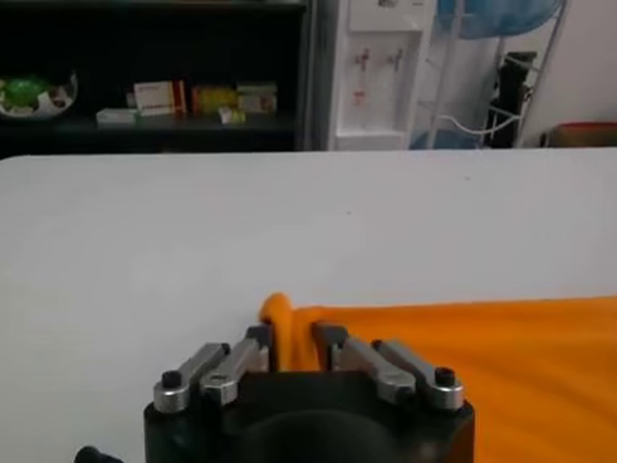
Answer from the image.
Between point <228, 188> and point <429, 256>, the one that lies farther from the camera is point <228, 188>.
Between point <337, 23> and point <42, 320>, the one that lies farther from the camera is point <337, 23>.
Between point <147, 298> and point <435, 144>, the one that lies farther from the camera is point <435, 144>.
Point <74, 318> sits 22.2 cm from the camera.
Taking depth into account, point <228, 188> and point <429, 256> are 17.3 cm apart.
The distance separating point <337, 23> and point <74, 318> is roughly 122.9 cm.
Point <42, 320> lies at a distance from point <147, 298> of about 5.8 cm.
